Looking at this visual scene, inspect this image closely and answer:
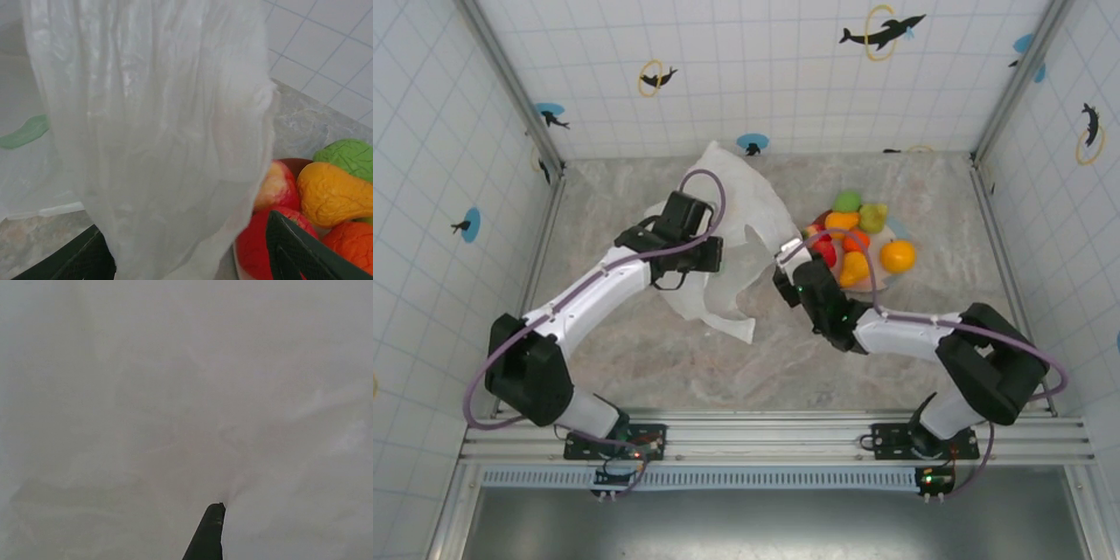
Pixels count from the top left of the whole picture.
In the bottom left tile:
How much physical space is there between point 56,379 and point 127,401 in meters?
0.048

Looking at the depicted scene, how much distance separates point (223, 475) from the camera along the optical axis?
9.69 inches

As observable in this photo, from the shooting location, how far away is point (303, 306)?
0.826 ft

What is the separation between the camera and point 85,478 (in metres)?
0.242

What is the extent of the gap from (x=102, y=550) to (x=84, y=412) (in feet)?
0.285

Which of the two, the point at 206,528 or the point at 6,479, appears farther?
the point at 6,479

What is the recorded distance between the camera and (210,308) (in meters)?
0.254

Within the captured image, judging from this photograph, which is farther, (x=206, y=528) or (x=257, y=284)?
(x=257, y=284)

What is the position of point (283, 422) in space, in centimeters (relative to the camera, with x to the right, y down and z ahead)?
(6.5, 0.2, 24.7)

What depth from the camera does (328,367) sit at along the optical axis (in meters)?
0.247

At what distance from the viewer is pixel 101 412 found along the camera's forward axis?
0.808ft

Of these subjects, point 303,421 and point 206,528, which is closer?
point 206,528

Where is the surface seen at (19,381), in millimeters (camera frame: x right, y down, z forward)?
(-104, -24, 244)

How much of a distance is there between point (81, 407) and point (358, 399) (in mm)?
183

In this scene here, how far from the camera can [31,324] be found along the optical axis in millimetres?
246

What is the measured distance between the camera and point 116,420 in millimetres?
246

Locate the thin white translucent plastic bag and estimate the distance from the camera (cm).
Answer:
(204, 354), 24.7 cm

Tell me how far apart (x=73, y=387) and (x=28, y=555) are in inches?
4.11
